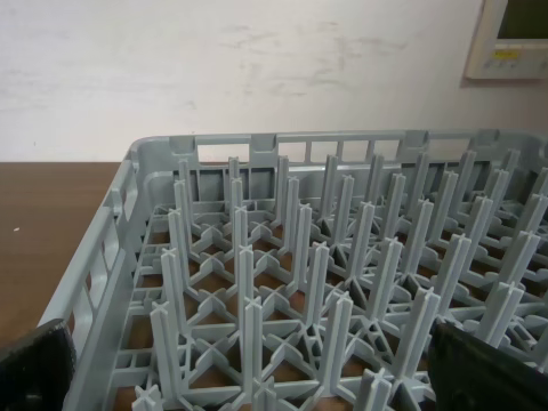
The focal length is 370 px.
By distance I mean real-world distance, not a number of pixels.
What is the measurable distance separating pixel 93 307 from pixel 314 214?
0.287 meters

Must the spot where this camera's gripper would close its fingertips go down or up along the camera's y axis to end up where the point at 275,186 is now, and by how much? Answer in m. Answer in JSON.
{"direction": "up", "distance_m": 0.057}

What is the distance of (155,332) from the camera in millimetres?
208

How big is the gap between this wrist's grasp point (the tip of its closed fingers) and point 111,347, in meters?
0.199

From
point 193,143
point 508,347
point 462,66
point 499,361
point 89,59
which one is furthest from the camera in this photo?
point 462,66

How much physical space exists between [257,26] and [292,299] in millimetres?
391

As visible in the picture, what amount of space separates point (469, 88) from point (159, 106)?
48.7 centimetres

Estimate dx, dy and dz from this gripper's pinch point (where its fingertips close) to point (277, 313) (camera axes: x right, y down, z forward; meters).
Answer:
(0.009, 0.057, 0.221)

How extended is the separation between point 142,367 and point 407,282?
24.7 cm

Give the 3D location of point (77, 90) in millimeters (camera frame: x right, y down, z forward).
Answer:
(-304, -177, 548)

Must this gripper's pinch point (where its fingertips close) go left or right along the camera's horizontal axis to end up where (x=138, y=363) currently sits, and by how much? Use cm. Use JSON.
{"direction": "left", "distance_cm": 9.0}

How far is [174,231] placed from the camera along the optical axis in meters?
0.308

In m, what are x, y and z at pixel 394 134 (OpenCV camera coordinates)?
(0.146, -0.087, 0.463)

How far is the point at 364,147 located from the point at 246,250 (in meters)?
0.310

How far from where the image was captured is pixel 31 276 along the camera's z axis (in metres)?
0.355

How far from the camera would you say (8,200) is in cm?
48.4

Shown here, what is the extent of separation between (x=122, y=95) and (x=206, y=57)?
0.469ft

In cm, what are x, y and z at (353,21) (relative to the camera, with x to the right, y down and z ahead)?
(11.2, -26.3, 53.3)

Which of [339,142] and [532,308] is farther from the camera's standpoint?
[339,142]

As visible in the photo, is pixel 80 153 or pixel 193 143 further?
pixel 80 153

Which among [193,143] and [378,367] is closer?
[378,367]

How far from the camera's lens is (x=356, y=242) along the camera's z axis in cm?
35.1

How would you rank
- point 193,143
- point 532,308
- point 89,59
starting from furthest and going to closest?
point 89,59, point 193,143, point 532,308

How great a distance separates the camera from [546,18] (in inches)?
21.66

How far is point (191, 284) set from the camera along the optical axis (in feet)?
1.109

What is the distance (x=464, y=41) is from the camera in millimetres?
560

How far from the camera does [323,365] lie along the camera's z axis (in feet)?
0.817
